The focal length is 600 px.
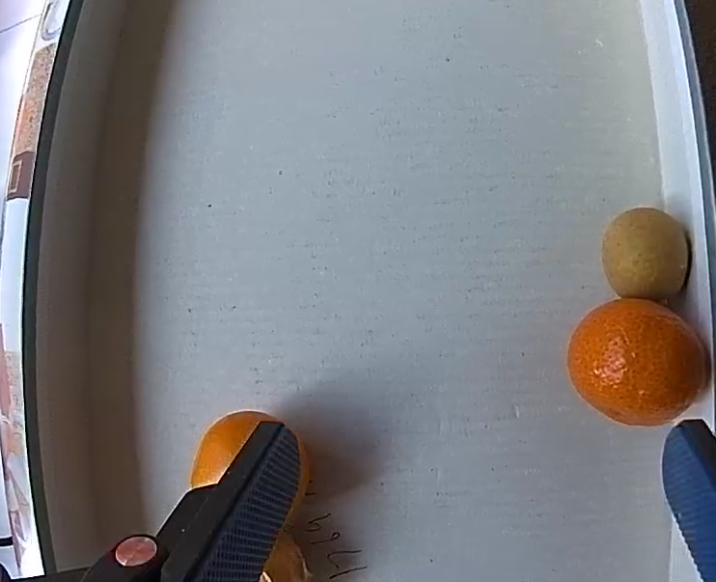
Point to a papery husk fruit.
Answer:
(282, 568)

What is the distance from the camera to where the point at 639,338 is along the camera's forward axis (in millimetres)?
136

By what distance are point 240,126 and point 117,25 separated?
81mm

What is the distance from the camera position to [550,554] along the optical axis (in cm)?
16.4

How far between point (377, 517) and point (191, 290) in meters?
0.10

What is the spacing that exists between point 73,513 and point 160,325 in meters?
0.08

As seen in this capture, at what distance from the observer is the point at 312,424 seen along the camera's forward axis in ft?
0.60

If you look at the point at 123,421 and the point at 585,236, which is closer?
the point at 585,236

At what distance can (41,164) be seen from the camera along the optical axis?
0.599ft

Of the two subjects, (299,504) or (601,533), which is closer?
(601,533)

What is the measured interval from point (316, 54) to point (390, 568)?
173mm

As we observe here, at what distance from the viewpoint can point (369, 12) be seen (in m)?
0.19

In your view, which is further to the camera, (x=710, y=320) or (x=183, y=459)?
(x=183, y=459)

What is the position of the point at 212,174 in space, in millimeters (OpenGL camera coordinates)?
(-51, 40, -200)

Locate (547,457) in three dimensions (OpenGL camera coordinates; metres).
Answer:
(0.056, -0.051, -0.167)

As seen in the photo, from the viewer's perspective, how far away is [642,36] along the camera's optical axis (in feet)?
0.57

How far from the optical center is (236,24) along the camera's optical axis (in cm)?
20.5

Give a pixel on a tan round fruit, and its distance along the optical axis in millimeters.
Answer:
(643, 251), 148 millimeters

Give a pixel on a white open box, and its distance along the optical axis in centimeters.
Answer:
[397,99], 18.8 centimeters

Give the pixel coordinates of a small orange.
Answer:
[225,447]

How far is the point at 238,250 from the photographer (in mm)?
194
